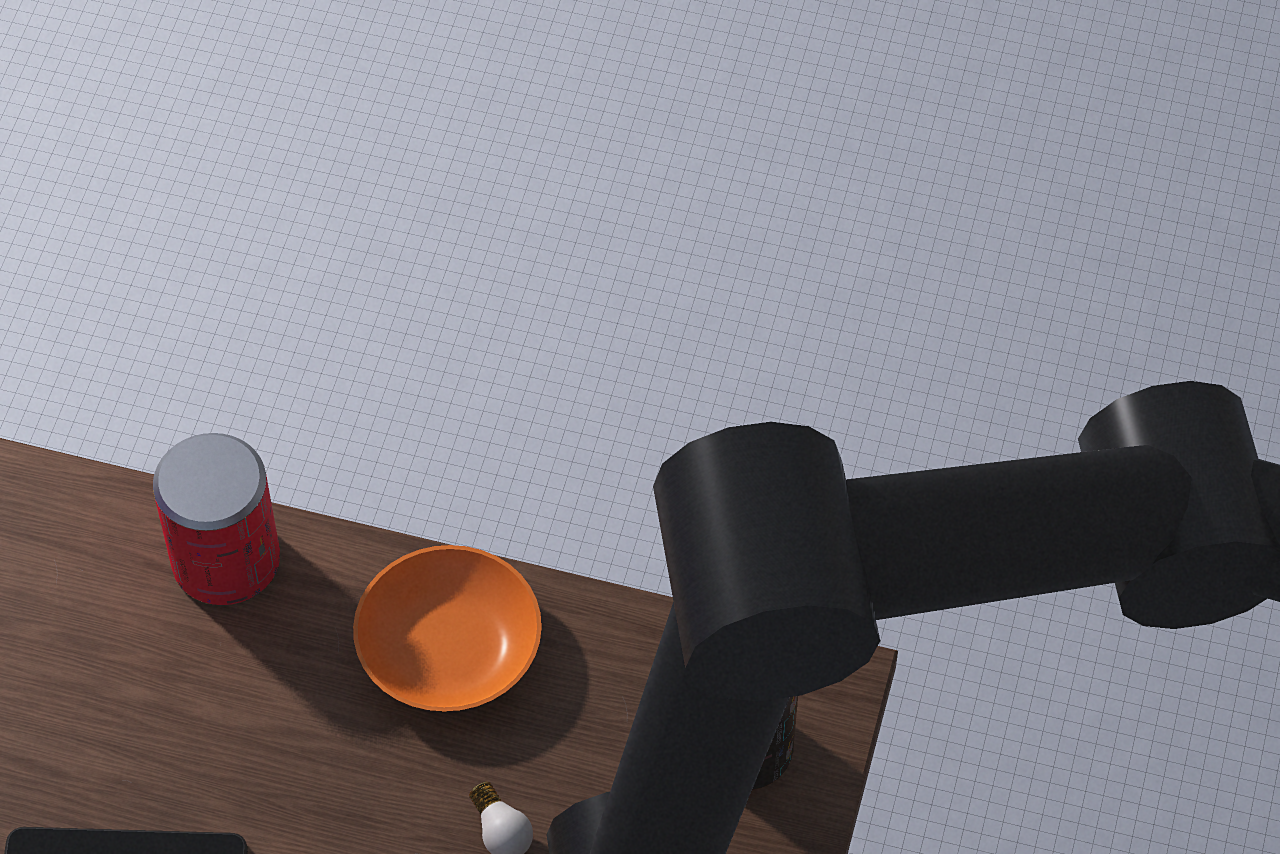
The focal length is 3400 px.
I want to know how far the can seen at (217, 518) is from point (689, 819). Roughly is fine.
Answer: Roughly 46 cm.
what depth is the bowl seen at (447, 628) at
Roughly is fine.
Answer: Roughly 228 cm.
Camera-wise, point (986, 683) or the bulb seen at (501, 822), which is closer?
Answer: The bulb seen at (501, 822).
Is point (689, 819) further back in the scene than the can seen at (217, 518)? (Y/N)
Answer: N.
